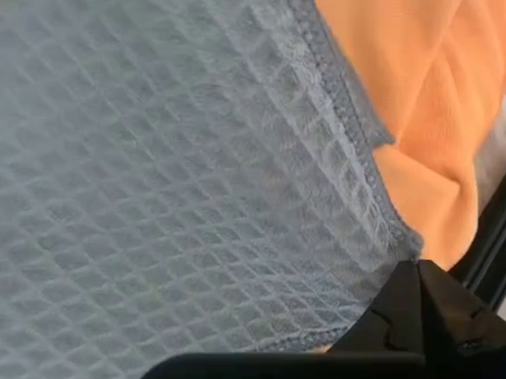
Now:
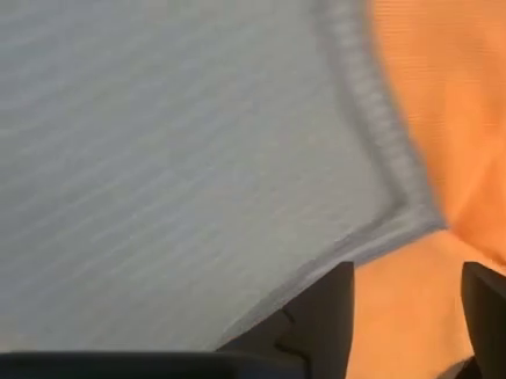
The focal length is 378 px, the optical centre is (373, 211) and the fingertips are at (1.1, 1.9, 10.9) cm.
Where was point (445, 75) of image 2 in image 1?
out of view
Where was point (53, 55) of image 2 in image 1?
out of view
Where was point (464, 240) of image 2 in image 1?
[412, 157]
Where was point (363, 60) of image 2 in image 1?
out of view
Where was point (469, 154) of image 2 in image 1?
[406, 65]
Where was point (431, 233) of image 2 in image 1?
[379, 147]
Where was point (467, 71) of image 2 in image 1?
out of view
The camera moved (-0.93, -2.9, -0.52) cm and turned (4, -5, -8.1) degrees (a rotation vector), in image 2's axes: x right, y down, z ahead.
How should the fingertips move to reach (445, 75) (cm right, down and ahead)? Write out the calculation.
Same point in image 1: out of view, so can't triangulate
Estimated depth: about 21.2 cm
Right of the camera = (x - centre x) * depth / focal length = (445 - 373) * 21.2 / 378 = 4.0 cm
Down from the camera = (y - centre y) * depth / focal length = (75 - 211) * 21.2 / 378 = -7.6 cm
Offset = (right, down, depth) - fingertips = (4.0, -7.6, 21.2) - (1.1, 1.9, 10.9) = (2.9, -9.5, 10.3) cm
Between the fingers? no
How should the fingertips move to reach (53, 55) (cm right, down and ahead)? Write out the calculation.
Same point in image 1: out of view, so can't triangulate
Estimated depth: about 12.1 cm
Right of the camera: about -10.4 cm
Down from the camera: about -5.1 cm
Offset = (right, down, depth) - fingertips = (-10.4, -5.1, 12.1) - (1.1, 1.9, 10.9) = (-11.5, -7.0, 1.2) cm
Between the fingers? no
